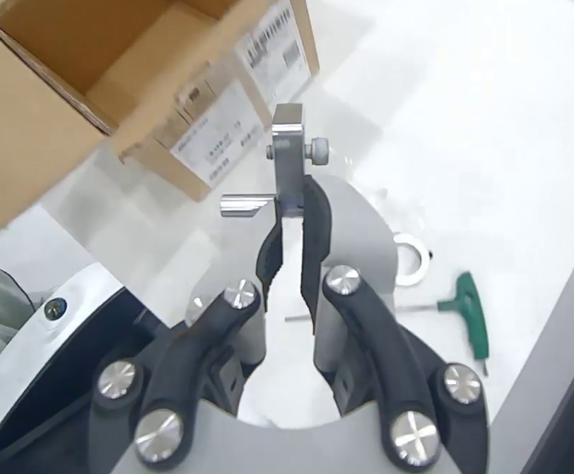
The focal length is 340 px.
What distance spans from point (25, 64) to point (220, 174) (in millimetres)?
223

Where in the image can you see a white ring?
[415,259]

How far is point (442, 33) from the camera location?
0.388 m

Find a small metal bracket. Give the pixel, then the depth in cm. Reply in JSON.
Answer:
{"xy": [288, 155], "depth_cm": 11.9}

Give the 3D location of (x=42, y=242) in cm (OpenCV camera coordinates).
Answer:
(-85.6, 2.0, 119.2)

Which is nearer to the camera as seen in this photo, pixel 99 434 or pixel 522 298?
pixel 99 434

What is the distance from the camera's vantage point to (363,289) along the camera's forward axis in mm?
85

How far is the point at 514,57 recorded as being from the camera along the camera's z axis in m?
0.356

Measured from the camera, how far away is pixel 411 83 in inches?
15.20

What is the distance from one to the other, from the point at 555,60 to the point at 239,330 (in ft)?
1.536

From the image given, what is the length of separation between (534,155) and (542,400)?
2.360 ft

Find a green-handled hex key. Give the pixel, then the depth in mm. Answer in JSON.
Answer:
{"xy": [469, 316], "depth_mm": 308}

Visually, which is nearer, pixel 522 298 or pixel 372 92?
pixel 522 298

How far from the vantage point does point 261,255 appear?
0.104 metres

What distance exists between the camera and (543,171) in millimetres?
325

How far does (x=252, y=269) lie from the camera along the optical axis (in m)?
0.098

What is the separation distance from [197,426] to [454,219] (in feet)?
1.112

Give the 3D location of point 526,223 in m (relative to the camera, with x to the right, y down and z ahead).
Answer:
(0.238, -0.012, 0.321)

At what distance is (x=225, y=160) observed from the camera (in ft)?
1.318

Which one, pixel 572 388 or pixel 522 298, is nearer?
pixel 522 298
